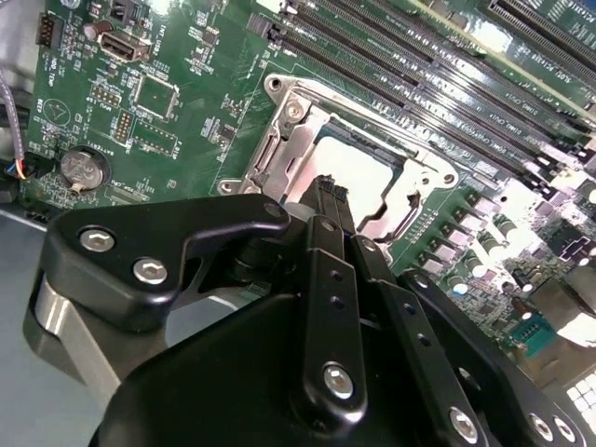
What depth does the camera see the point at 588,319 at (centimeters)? Approximately 19 centimeters.
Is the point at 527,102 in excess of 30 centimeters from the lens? No.
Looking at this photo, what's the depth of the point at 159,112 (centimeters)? Approximately 17 centimeters.
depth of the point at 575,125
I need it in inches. Approximately 6 inches.
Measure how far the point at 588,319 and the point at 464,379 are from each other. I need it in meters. Approximately 0.13 meters.
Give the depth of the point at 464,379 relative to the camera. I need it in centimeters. Approximately 10 centimeters.
